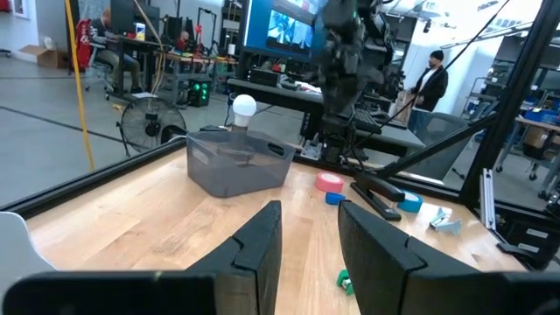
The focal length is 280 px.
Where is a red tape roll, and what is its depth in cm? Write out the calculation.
Location: (329, 183)
Edges: (315, 182), (343, 182)
Size in pixels = 343 - 315 = 28 px
Actual size ≈ 6.1 cm
Depth = focal length * actual size / size in pixels = 280 * 6.1 / 28 = 61.0 cm
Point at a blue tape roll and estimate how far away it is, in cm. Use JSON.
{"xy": [411, 206], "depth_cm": 60.8}
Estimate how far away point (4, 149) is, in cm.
224.6
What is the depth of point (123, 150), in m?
2.686
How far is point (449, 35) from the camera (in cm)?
442.1
